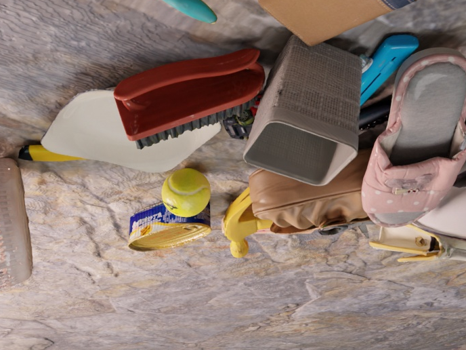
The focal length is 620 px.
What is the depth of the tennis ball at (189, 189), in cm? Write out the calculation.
Edge pixels: (161, 192), (210, 192)
Real span parallel to the image plane ≈ 6.7 cm
Span in pixels = 210 − 161 = 49 px
Distance from the camera = focal length × real span / span in pixels = 620 × 6.7 / 49 = 84.8 cm
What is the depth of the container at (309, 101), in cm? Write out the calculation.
Edge pixels: (334, 47), (291, 179)
Real span parallel to the image plane ≈ 13.6 cm
Span in pixels = √((334 − 291)² + (179 − 47)²) = 139 px
Distance from the camera = focal length × real span / span in pixels = 620 × 13.6 / 139 = 60.7 cm
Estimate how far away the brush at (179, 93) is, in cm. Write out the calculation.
Edge pixels: (120, 116), (263, 69)
Real span parallel to the image plane ≈ 14.6 cm
Span in pixels = √((263 − 120)² + (116 − 69)²) = 151 px
Distance from the camera = focal length × real span / span in pixels = 620 × 14.6 / 151 = 59.9 cm
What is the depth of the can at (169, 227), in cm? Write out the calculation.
Edge pixels: (129, 227), (210, 224)
Real span parallel to the image plane ≈ 12.7 cm
Span in pixels = √((210 − 129)² + (227 − 224)²) = 81 px
Distance from the camera = focal length × real span / span in pixels = 620 × 12.7 / 81 = 97.2 cm
